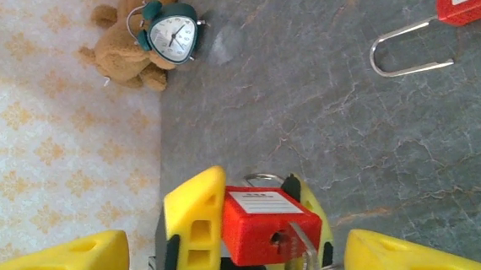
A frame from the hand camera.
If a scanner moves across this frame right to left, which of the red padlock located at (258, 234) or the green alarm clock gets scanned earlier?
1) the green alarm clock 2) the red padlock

2) the red padlock

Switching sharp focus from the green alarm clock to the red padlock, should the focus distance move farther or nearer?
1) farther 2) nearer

2) nearer

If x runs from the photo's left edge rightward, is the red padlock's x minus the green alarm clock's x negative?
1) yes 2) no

2) no

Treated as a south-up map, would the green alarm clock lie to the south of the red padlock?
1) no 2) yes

2) yes

